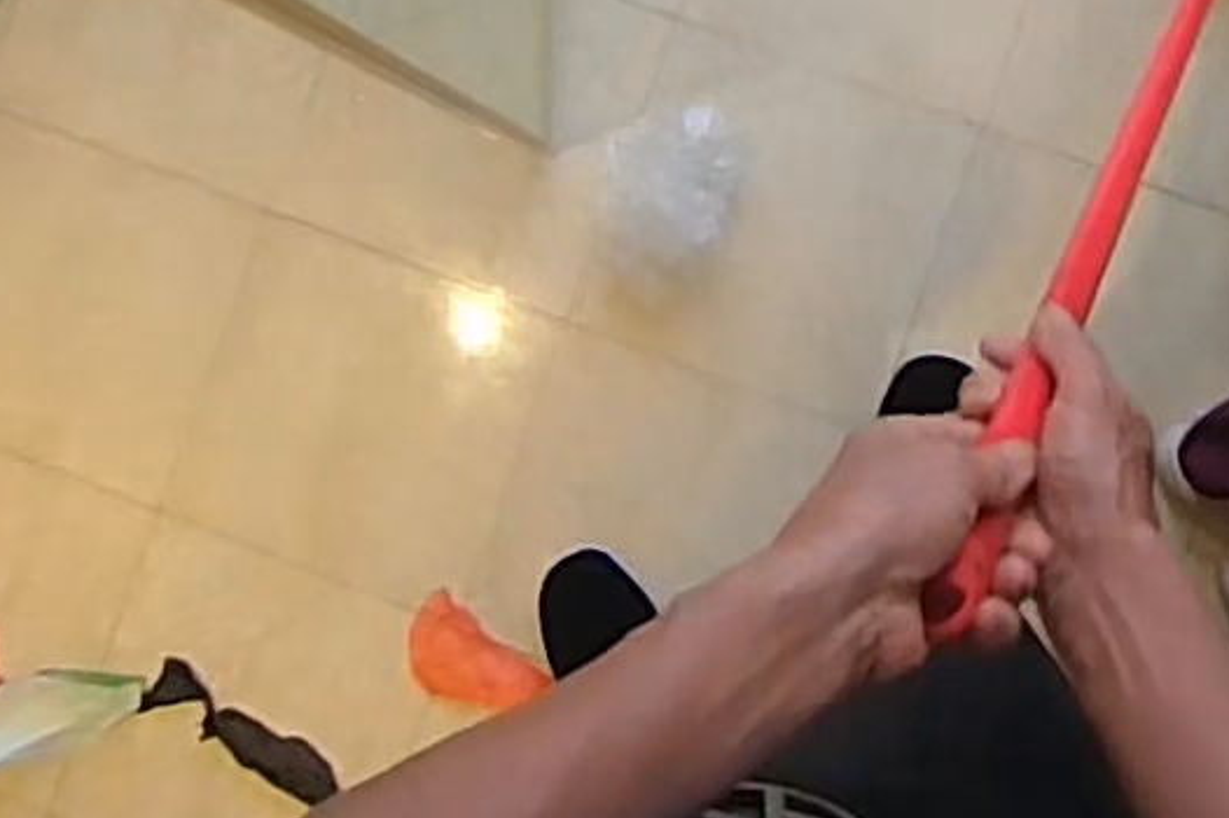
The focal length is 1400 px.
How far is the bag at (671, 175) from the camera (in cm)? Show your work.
Edges: (675, 108), (675, 263)
Real size ≈ 14.3 cm
Size in pixels = 263 − 108 = 155 px
Depth = focal length × real size / size in pixels = 1400 × 14.3 / 155 = 129.2 cm
